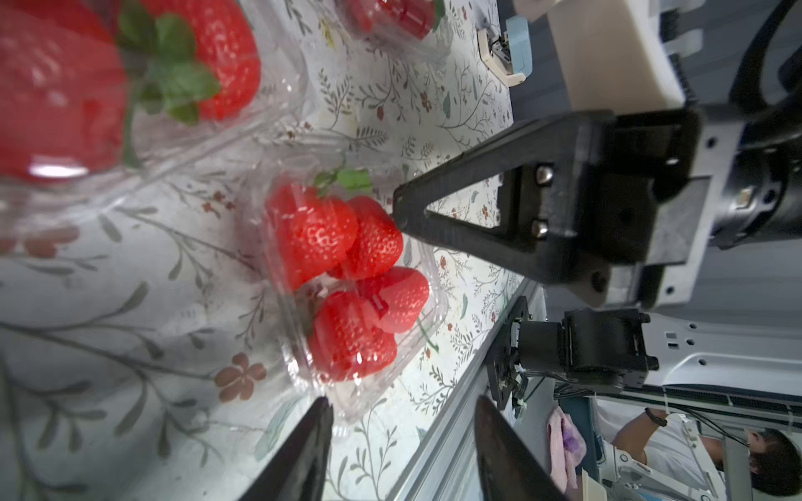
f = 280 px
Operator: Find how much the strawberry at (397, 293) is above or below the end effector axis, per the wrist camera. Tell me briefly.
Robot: Roughly 0.007 metres up.
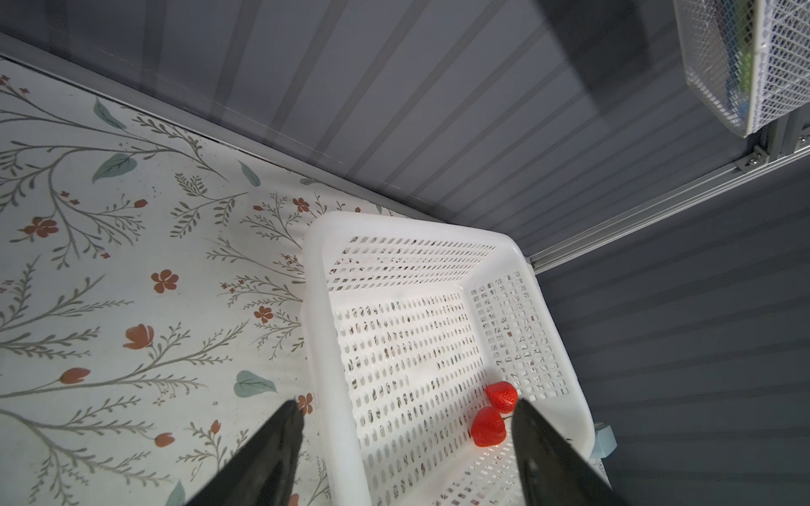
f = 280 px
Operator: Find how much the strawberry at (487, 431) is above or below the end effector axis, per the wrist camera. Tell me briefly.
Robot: Roughly 0.242 metres down.
